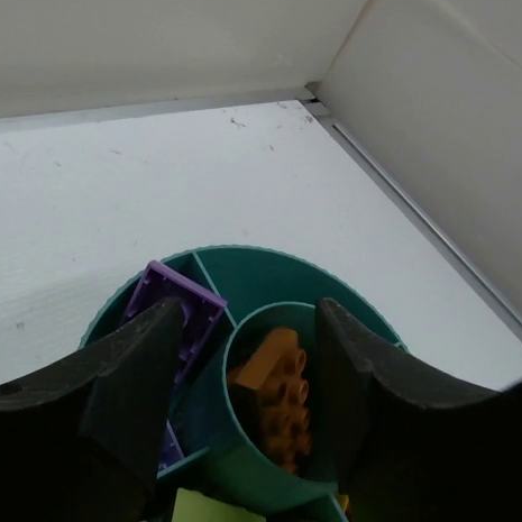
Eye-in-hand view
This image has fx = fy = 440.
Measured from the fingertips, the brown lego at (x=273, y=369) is 24 mm away.
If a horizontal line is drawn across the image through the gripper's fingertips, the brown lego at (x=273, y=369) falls below it.
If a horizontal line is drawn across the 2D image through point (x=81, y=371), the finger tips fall above it.
